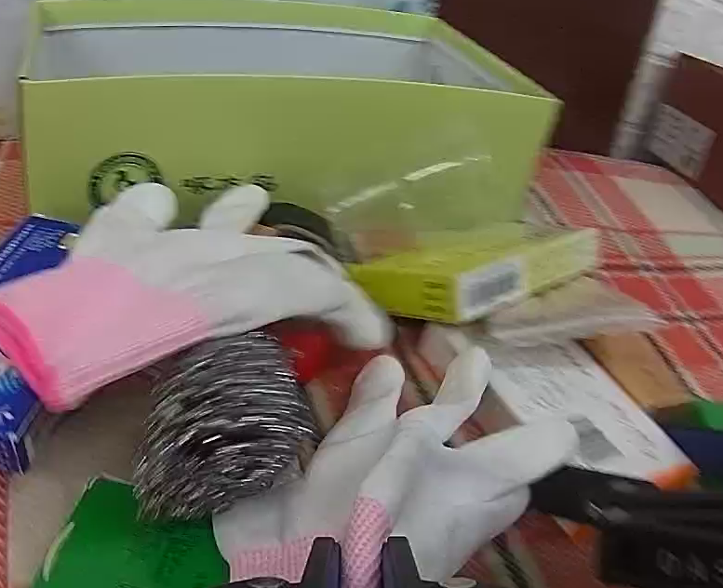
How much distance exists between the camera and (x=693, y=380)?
0.339 meters

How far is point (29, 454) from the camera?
7.39 inches

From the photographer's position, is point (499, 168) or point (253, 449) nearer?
point (253, 449)

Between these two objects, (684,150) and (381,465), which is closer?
(381,465)

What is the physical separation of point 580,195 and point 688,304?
0.124 metres

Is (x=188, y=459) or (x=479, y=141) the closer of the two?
(x=188, y=459)

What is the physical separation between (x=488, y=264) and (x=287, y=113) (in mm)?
116

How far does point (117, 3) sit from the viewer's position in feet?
1.284

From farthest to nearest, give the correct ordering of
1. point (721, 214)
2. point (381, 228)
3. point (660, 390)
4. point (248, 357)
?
point (721, 214)
point (381, 228)
point (660, 390)
point (248, 357)

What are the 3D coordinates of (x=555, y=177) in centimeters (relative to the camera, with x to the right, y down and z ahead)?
(14.6, -9.1, 50.7)

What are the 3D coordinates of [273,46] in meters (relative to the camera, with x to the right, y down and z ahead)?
(-0.059, -0.169, 0.446)

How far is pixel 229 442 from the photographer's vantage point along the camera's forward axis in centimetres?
18.2

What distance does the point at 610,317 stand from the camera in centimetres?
30.4

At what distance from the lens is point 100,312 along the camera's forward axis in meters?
0.211

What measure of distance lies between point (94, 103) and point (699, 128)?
0.512 m

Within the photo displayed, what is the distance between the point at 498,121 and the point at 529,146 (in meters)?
0.031

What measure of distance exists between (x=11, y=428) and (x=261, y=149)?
0.185 metres

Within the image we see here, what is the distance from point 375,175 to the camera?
0.355 metres

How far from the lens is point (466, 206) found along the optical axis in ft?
1.288

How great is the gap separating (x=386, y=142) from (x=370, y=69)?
0.541ft

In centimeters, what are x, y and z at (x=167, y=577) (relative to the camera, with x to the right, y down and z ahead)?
(-5.3, 7.6, 17.2)

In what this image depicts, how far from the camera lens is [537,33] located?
20.39 inches

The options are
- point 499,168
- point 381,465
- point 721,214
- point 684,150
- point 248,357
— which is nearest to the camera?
point 381,465
